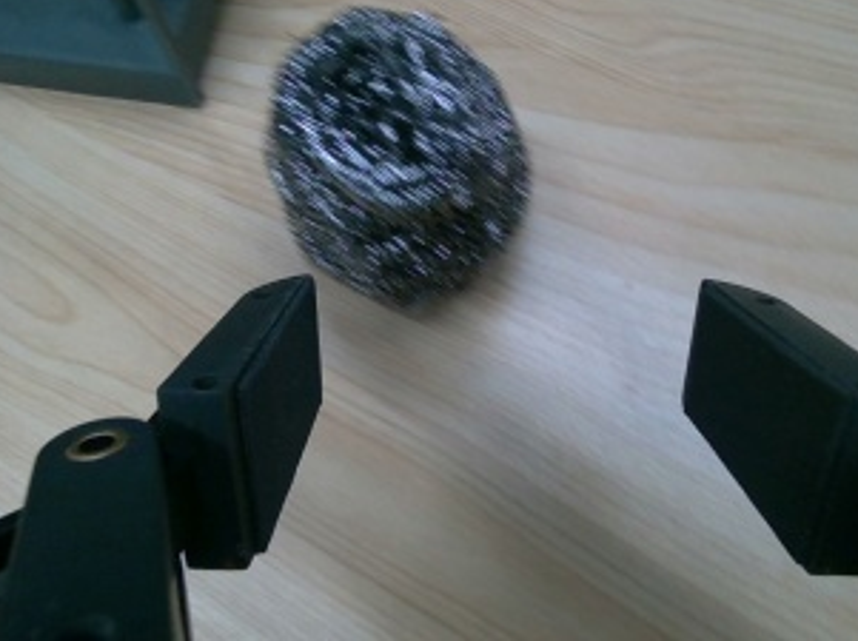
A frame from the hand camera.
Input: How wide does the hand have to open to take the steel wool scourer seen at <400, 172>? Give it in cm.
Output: About 6.2 centimetres across.
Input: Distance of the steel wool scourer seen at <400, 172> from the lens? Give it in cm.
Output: About 12.5 centimetres.
